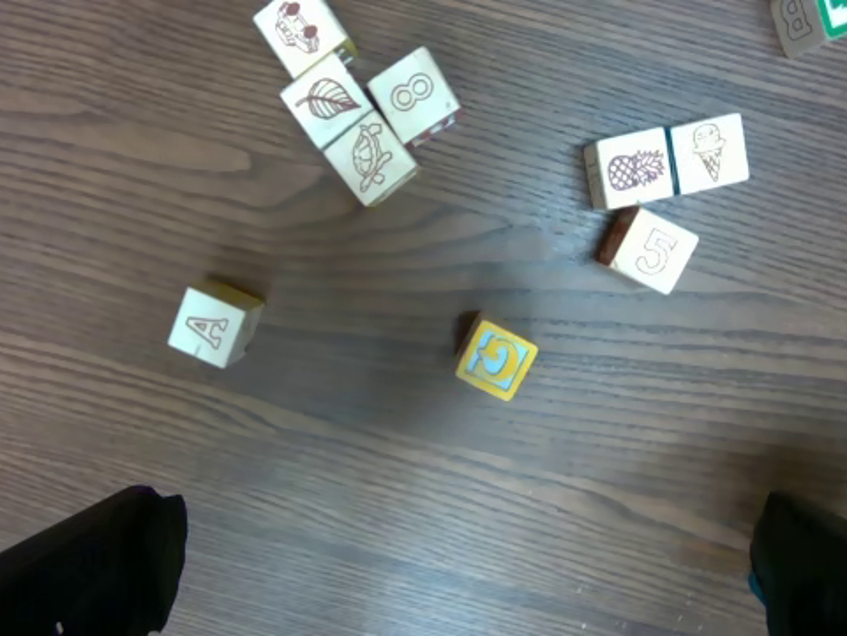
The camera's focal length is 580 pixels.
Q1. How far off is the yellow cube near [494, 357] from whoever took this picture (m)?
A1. 0.265

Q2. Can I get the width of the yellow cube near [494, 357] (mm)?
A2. 30

